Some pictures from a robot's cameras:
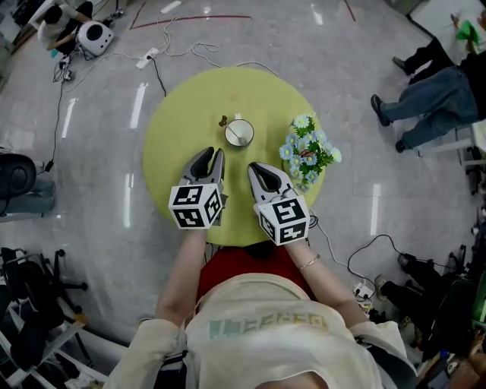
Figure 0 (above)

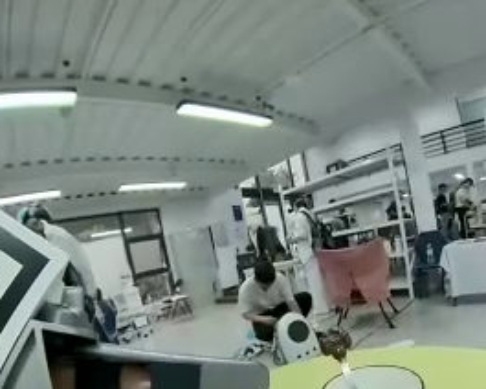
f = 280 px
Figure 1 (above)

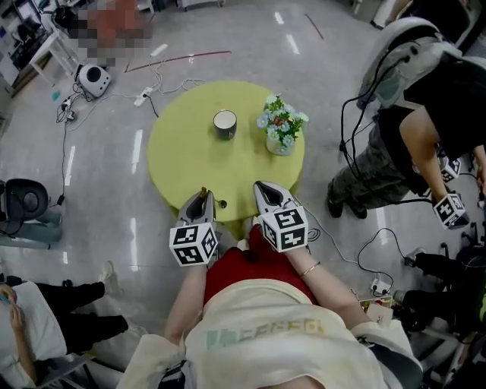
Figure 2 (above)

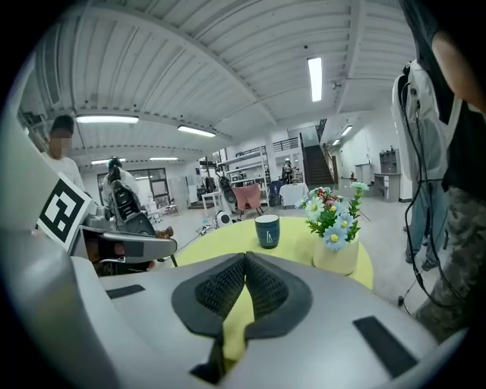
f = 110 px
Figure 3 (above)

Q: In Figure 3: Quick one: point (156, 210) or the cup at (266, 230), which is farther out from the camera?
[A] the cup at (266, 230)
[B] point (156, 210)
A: [B] point (156, 210)
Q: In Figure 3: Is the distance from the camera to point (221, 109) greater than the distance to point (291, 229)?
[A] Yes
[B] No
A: [A] Yes
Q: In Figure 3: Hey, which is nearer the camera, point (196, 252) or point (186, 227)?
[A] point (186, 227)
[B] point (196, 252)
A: [B] point (196, 252)
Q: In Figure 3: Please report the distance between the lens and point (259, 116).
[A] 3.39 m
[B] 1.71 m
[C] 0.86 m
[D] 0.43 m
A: [A] 3.39 m
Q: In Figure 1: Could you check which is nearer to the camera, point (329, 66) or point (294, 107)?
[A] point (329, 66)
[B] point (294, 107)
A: [A] point (329, 66)
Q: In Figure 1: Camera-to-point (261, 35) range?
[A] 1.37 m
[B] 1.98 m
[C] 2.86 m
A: [C] 2.86 m
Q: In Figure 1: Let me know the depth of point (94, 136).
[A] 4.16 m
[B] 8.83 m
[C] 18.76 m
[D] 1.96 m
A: [A] 4.16 m
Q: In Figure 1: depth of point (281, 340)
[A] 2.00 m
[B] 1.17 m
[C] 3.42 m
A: [A] 2.00 m
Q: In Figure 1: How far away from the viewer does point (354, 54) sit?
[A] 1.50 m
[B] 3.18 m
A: [B] 3.18 m
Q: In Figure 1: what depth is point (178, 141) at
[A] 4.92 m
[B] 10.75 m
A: [A] 4.92 m
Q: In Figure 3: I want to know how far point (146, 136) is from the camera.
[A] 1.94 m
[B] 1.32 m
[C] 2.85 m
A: [C] 2.85 m
